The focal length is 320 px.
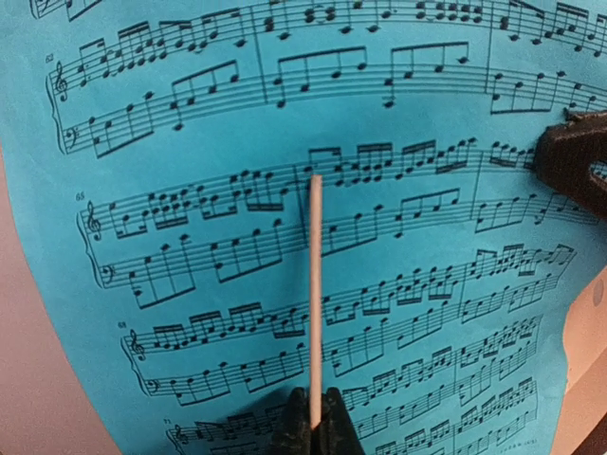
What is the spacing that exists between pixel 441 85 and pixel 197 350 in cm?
10.4

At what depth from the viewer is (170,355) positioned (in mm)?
87

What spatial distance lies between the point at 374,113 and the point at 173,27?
2.12 inches

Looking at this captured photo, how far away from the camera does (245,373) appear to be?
94mm

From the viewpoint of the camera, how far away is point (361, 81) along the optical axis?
0.240 feet

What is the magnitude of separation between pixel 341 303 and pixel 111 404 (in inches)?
3.52

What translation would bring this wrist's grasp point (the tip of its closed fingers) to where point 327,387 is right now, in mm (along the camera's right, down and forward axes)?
(4, -2, 7)

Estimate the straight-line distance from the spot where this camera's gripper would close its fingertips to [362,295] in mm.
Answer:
38

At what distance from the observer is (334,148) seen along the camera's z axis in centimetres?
7.9

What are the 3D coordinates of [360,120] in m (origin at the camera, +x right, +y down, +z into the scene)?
(0.013, -0.030, 0.077)

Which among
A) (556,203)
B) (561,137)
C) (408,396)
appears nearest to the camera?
(561,137)

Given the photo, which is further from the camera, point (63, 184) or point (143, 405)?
point (143, 405)

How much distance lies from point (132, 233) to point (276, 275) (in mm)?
42

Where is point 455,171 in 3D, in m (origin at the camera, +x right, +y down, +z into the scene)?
(0.041, -0.019, 0.084)

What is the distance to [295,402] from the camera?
81 millimetres

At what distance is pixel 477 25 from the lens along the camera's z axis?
67 millimetres

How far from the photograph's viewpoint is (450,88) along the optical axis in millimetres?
74

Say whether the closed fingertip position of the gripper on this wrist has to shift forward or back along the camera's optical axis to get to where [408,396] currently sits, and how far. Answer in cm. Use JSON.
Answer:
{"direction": "forward", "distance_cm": 1.9}

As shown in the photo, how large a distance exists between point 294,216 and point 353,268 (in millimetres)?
24

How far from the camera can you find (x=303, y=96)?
0.072 m

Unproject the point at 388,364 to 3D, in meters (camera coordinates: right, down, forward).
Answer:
(0.027, 0.045, 0.105)

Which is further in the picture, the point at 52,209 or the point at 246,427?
the point at 246,427

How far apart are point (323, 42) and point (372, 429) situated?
134mm

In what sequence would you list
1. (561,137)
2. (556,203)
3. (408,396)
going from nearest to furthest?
(561,137) → (556,203) → (408,396)

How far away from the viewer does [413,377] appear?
0.110m

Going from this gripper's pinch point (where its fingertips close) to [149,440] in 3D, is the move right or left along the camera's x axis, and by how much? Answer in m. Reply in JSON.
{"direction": "left", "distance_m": 0.062}

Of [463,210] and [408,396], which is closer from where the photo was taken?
[463,210]
